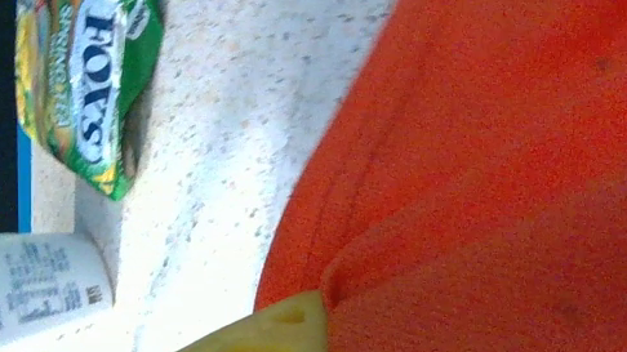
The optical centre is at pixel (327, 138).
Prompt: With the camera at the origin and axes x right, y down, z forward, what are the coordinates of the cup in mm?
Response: (-169, 75, 260)

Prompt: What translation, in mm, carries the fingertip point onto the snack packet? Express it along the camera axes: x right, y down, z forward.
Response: (-141, -59, 190)

